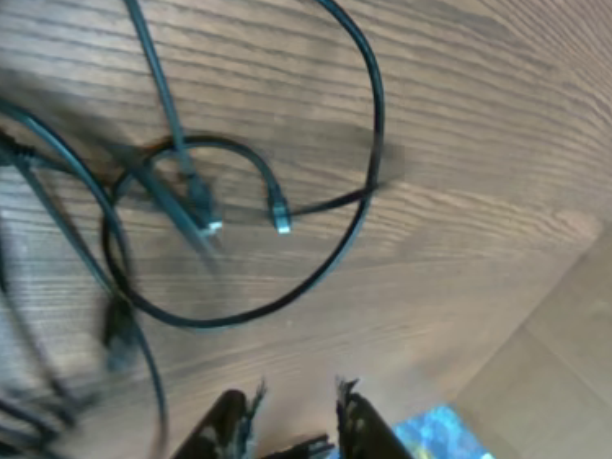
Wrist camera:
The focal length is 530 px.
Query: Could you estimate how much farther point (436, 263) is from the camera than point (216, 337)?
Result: 5.7 in
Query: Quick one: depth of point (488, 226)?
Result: 21.0 in
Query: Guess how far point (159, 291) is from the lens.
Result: 12.1 in
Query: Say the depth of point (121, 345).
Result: 12.6 in
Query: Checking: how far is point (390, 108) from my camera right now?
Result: 12.7 in
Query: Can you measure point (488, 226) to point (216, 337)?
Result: 12.0 in
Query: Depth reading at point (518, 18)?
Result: 13.3 in
